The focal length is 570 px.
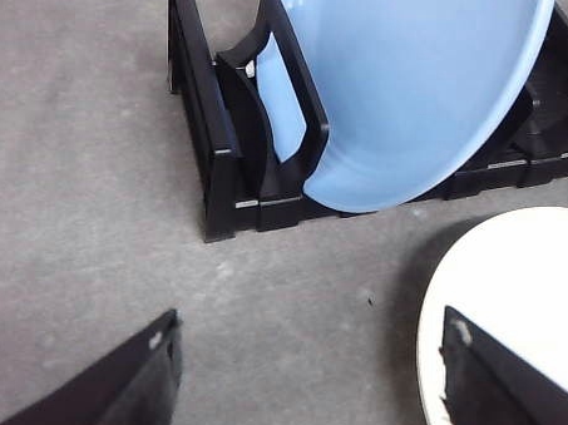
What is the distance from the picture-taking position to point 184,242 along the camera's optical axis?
1.023ft

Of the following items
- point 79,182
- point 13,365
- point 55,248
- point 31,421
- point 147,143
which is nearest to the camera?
point 31,421

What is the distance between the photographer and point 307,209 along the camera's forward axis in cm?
31.9

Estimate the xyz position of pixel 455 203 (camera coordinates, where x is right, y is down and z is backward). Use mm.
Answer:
(109, -6, -356)

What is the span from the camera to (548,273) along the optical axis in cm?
32.9

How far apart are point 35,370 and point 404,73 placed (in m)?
0.224

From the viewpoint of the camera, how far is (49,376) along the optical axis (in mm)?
267

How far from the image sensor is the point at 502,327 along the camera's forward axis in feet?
1.021

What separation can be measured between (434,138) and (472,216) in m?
0.113

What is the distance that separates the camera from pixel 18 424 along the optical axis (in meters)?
0.084

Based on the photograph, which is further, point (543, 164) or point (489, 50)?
point (543, 164)

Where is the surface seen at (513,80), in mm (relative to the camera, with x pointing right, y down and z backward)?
(87, -50, -211)

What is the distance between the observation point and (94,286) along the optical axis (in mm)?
292

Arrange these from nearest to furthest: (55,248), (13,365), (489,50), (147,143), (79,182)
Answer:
(489,50), (13,365), (55,248), (79,182), (147,143)

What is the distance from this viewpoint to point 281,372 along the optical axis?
0.284 metres

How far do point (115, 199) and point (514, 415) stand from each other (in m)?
0.267

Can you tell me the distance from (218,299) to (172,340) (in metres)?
0.186

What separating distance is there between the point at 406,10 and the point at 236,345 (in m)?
0.189

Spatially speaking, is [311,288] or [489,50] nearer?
[489,50]

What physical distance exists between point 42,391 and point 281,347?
4.32 inches

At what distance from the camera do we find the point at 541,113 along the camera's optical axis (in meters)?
0.362

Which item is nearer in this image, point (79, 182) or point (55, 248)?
point (55, 248)

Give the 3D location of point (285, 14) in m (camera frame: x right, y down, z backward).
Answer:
(0.001, -0.107, -0.305)
